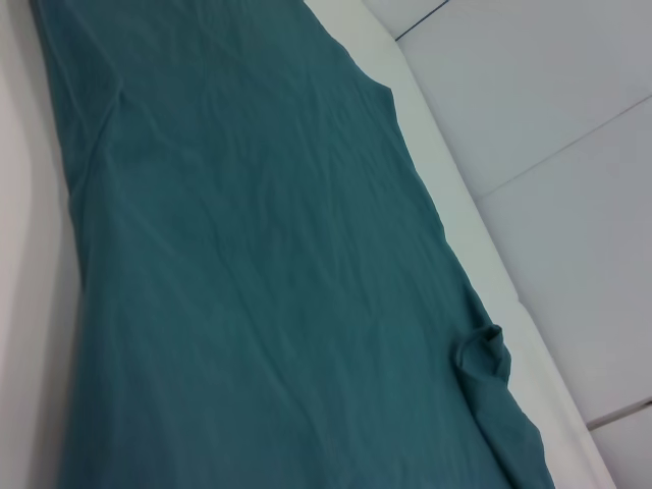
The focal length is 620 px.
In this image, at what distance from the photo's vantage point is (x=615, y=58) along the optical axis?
937 mm

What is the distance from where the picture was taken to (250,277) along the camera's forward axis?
321 mm

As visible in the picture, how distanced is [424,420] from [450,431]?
0.038 metres

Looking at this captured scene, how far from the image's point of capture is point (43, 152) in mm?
251

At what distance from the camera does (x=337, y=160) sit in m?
0.534

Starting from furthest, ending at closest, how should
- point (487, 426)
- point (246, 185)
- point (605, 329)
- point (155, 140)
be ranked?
point (605, 329) → point (487, 426) → point (246, 185) → point (155, 140)

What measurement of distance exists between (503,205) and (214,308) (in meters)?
0.777

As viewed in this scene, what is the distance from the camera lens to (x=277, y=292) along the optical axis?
33.5 centimetres

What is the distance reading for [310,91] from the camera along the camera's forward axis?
567 mm

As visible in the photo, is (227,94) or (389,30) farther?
(389,30)

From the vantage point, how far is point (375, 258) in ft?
1.599

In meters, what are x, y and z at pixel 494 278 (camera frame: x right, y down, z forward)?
(0.234, 0.041, 0.830)

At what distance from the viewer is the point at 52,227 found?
0.765ft

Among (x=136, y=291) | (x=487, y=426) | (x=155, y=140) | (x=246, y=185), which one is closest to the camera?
(x=136, y=291)

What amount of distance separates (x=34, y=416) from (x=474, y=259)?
26.12 inches

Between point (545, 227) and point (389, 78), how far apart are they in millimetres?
320

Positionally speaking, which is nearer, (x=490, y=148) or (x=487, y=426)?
(x=487, y=426)

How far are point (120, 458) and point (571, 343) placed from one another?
30.82 inches

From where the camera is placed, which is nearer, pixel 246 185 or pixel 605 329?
pixel 246 185

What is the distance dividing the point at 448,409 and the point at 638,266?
20.36 inches

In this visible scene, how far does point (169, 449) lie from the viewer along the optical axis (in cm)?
21.6

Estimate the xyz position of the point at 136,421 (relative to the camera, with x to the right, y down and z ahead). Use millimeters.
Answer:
(-62, 58, 210)

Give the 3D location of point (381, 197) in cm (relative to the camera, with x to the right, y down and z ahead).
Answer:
(5.9, -4.8, 58.1)
